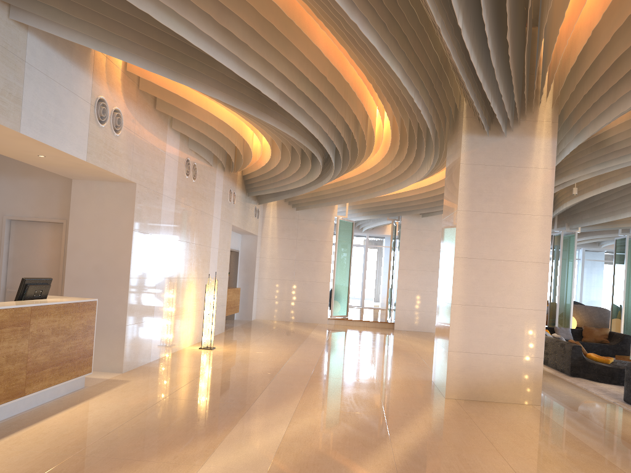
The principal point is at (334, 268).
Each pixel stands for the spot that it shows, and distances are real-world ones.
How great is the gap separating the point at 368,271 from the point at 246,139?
1491 cm

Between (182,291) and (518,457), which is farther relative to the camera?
(182,291)

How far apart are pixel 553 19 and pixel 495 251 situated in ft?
9.29

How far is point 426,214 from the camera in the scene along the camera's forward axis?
16.6 meters

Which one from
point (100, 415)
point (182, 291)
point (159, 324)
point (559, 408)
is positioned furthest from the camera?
point (182, 291)

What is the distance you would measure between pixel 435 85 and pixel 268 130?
3721 mm

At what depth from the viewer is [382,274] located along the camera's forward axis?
80.4 feet

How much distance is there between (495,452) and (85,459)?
11.4ft

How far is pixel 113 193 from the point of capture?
7482 mm

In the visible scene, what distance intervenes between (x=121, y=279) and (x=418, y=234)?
35.9ft

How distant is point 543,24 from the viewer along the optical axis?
199 inches

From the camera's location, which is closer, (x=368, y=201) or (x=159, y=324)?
(x=159, y=324)

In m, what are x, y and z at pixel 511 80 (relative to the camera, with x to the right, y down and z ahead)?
(2.18, -2.30, 6.72)

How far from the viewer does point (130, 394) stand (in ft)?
20.6

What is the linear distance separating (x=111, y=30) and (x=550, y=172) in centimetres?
547

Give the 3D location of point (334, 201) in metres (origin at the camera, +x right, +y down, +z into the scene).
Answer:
(0.00, -1.84, 15.04)

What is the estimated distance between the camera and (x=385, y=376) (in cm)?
856

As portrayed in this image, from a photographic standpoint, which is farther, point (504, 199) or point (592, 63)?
point (504, 199)

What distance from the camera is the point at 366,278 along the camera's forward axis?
24.5 meters

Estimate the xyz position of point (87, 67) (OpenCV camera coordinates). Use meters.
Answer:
(-2.70, -2.19, 5.96)

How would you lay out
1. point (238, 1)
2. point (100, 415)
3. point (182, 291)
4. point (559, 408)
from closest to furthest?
1. point (238, 1)
2. point (100, 415)
3. point (559, 408)
4. point (182, 291)

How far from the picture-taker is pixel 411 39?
5174 millimetres

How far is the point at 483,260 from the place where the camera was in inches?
285
